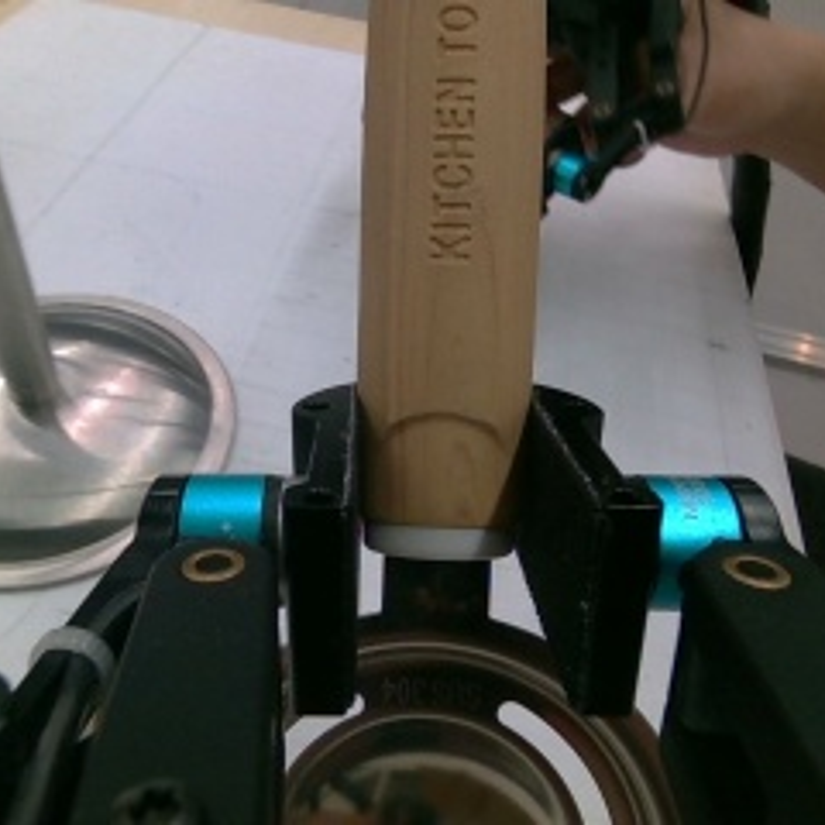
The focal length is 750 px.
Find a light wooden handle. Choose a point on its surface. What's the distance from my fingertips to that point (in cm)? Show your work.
Where the fingertips would meet: pixel (431, 462), depth: about 11.4 cm
Light wooden handle: pixel (455, 49), depth: about 8.8 cm
Forward = object depth - fingertip depth = 8.8 - 11.4 = -2.6 cm
Right of the fingertips: about 0.1 cm
Down from the fingertips: about -5.0 cm
Straight-line distance = sqrt(forward^2 + right^2 + down^2) = sqrt((-2.6)^2 + 0.1^2 + (-5.0)^2) = 5.6 cm
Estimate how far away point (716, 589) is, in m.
0.065
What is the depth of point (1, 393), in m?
0.298
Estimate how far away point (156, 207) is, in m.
0.400
